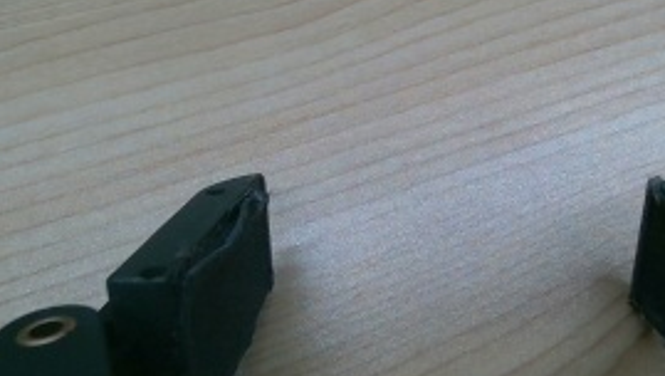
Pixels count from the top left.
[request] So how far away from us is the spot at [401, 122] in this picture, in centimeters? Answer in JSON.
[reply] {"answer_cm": 12.9}
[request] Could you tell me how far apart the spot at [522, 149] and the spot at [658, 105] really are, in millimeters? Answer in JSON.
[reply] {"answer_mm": 38}
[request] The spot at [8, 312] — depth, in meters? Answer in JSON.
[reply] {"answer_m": 0.117}
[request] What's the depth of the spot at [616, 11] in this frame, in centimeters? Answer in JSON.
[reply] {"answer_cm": 13.8}
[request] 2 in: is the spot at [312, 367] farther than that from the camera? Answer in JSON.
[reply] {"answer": true}
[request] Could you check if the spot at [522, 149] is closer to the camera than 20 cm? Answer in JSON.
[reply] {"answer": true}
